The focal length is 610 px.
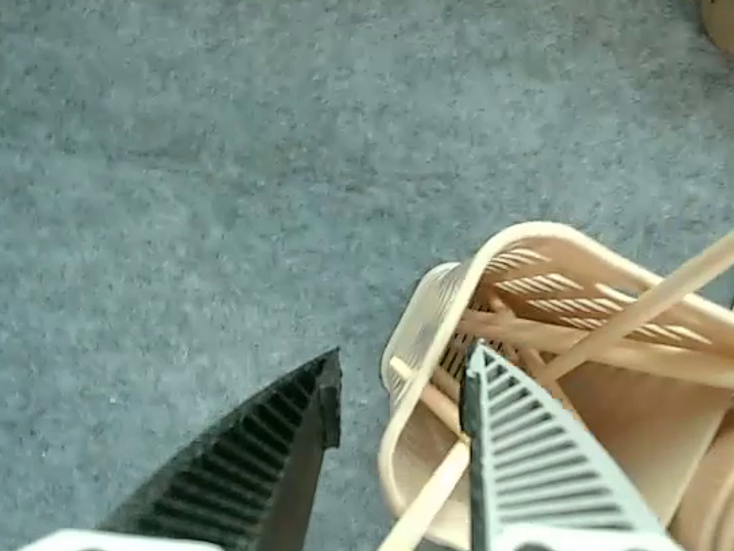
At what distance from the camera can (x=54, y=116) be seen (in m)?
0.296

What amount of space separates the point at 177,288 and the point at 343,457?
0.113 meters

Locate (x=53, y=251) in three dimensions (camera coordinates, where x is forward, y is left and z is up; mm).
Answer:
(292, 151, 11)

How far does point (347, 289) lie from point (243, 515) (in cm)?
20.7

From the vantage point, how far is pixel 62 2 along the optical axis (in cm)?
29.9

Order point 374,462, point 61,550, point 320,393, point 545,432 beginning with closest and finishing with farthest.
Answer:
point 61,550
point 545,432
point 320,393
point 374,462

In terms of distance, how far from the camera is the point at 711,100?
0.972 feet

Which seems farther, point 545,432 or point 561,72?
point 561,72

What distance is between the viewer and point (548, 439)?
99mm

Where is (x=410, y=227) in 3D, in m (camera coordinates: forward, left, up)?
(0.294, -0.021, 0.023)

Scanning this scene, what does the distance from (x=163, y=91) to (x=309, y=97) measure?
71 mm

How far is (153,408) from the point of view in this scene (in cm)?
28.8

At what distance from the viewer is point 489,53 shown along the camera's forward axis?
298mm

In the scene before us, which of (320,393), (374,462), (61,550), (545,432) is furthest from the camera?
(374,462)

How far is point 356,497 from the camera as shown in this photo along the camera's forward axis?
0.944 ft

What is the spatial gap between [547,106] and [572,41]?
1.33 inches

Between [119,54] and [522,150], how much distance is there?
20.2cm

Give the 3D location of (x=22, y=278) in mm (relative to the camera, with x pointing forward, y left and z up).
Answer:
(292, 166, -2)

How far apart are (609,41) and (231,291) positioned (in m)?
0.218

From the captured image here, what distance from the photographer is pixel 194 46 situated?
298 mm

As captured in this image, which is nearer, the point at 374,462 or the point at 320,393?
the point at 320,393

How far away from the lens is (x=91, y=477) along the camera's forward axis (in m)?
0.286
